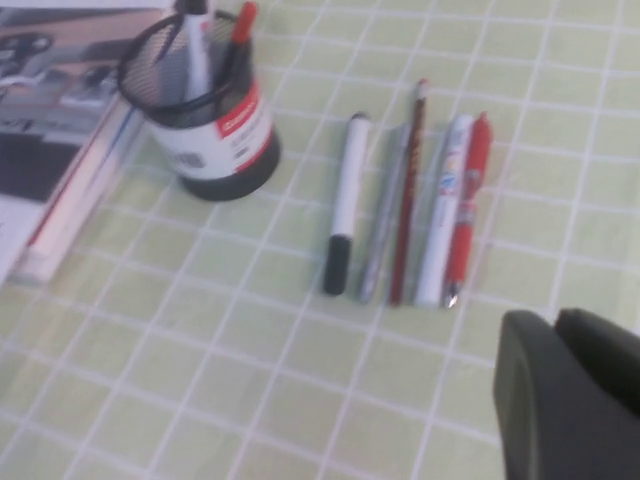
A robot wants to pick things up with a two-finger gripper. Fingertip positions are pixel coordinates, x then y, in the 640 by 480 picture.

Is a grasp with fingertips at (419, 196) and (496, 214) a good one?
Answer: Yes

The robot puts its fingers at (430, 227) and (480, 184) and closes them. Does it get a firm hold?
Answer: No

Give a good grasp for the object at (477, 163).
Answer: [[419, 201], [493, 209]]

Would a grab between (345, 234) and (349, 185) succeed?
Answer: No

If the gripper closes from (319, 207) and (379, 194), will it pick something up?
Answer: Yes

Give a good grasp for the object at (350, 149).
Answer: [[322, 202], [374, 202]]

